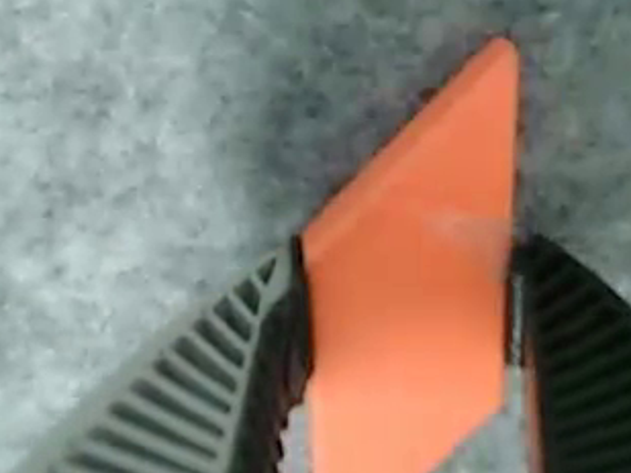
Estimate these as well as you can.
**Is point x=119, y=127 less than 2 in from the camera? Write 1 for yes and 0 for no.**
0

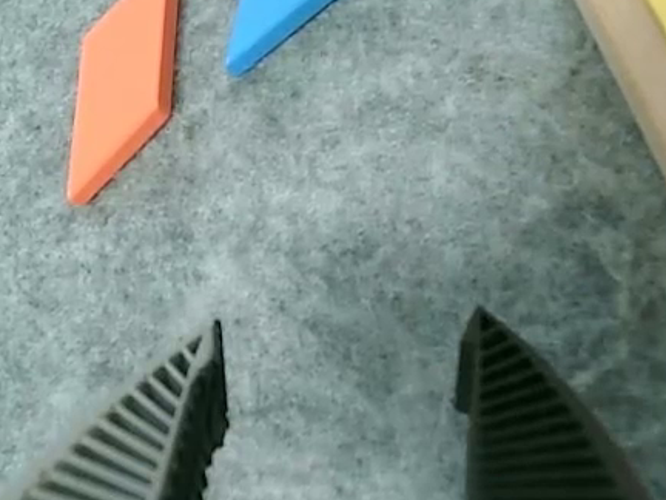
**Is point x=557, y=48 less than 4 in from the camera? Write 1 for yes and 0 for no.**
0

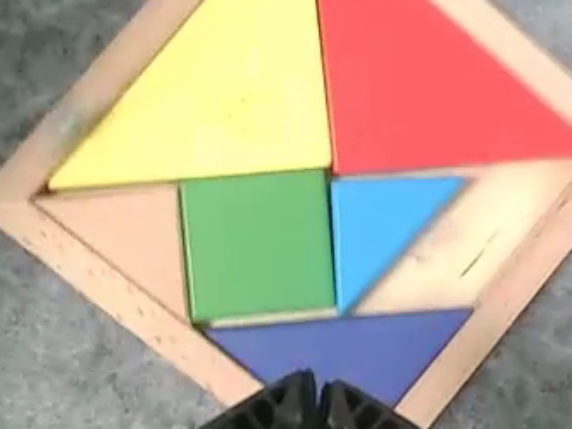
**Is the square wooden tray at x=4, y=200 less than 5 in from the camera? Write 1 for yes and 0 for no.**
0

